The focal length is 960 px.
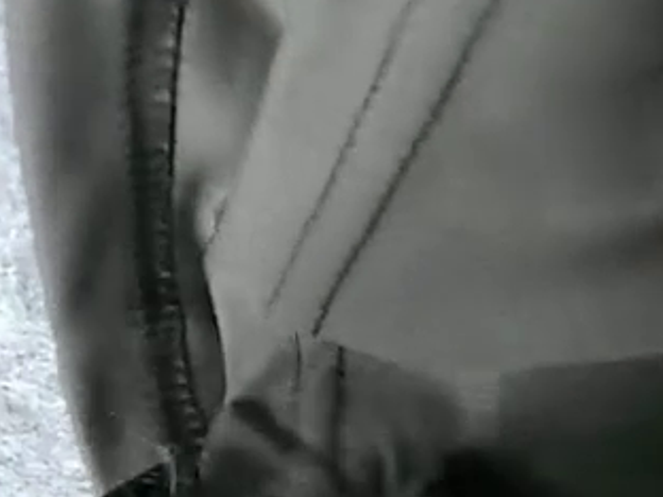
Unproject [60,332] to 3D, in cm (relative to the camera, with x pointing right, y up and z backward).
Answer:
(-4.0, -1.2, -14.0)

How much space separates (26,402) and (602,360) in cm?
9.1

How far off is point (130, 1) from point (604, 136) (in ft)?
0.174

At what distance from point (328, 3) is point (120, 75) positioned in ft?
0.087

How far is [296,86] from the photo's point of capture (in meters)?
0.111

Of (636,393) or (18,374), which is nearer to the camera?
(636,393)

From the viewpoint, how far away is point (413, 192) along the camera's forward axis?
11.6cm

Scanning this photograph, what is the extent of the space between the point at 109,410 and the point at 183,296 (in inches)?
1.01

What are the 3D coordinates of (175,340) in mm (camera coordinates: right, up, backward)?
(-23, -13, -139)

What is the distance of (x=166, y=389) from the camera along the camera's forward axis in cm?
14.2

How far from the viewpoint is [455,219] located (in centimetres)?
11.8

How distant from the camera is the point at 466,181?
115 mm

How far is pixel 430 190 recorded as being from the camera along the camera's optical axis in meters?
0.116

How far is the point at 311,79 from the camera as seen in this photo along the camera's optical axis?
0.362 ft

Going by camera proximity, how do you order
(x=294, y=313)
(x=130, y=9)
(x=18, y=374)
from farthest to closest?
1. (x=18, y=374)
2. (x=294, y=313)
3. (x=130, y=9)

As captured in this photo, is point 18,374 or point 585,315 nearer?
point 585,315

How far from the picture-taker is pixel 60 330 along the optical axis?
14.0 cm

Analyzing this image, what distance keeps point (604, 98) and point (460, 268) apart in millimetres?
26

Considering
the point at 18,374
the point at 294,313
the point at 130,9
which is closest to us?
the point at 130,9

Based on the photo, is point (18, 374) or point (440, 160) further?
point (18, 374)

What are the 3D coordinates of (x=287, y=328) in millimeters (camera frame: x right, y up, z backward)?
(-6, -11, -130)

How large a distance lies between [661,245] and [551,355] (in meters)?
0.021

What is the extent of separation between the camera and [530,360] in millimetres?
128
